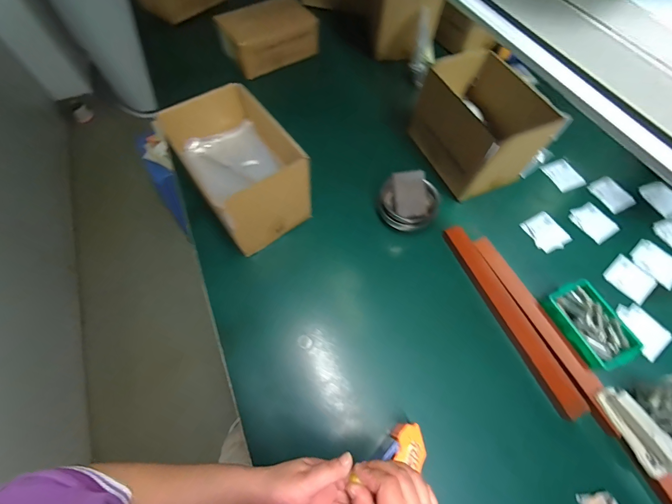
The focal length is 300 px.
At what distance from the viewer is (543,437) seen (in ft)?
1.73

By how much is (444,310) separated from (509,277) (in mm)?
186

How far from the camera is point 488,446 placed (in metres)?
0.60

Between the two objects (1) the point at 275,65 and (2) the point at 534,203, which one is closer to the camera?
(2) the point at 534,203

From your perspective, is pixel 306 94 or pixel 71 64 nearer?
pixel 306 94

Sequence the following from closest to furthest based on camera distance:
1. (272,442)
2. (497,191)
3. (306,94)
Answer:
(272,442)
(497,191)
(306,94)

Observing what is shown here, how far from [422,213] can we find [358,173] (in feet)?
1.72

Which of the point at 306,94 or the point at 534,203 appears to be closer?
the point at 534,203

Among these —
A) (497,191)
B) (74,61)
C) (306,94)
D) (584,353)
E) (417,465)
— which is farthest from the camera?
(74,61)

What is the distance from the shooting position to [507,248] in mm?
683

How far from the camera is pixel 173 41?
1039 millimetres

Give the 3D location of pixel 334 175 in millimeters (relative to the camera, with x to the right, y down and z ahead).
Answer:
(-6, -291, 1125)

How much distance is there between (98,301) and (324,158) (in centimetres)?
126.0

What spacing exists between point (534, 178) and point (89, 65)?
2.26 meters

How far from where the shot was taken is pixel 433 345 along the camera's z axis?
746 mm

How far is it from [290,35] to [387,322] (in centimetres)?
90.4

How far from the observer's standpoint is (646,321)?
0.60 metres

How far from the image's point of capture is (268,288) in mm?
747

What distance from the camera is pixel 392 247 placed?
0.79 metres

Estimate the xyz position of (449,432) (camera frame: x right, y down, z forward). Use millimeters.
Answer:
(254, 404, 662)

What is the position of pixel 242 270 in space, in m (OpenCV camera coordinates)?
(-0.219, 0.043, 0.695)

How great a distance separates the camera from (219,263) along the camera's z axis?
0.65 m

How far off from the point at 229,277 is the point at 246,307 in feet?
0.31
